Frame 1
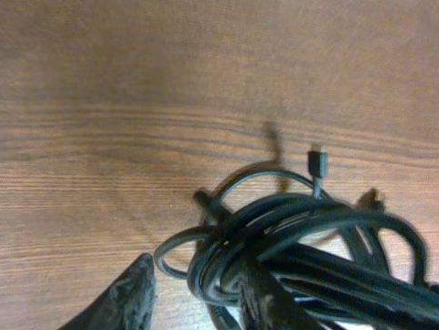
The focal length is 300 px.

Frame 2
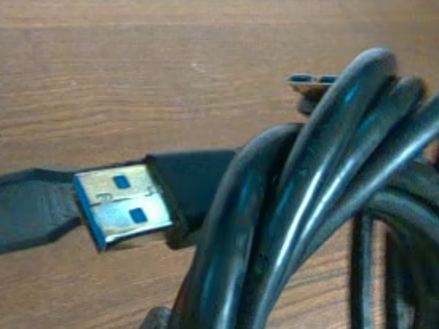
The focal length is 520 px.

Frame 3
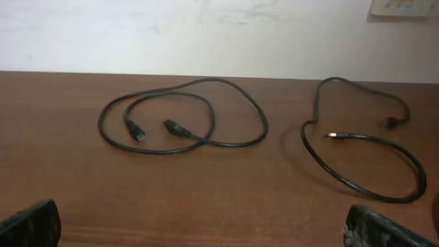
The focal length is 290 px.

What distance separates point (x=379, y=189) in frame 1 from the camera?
Approximately 308 mm
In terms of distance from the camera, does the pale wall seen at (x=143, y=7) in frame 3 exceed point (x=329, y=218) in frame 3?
Yes
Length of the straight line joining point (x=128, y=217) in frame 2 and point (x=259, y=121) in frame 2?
Approximately 347 mm
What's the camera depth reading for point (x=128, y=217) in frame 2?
Approximately 112 mm
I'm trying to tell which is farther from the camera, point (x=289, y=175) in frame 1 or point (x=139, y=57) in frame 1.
Point (x=289, y=175) in frame 1
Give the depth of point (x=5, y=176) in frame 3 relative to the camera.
Approximately 338 mm
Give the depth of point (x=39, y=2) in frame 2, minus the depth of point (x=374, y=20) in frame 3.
-155 mm
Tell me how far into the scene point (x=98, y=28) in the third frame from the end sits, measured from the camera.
Approximately 201 mm
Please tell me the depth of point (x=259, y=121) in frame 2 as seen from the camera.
Approximately 451 mm
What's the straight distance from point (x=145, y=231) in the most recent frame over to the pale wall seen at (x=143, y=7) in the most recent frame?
Approximately 421 mm
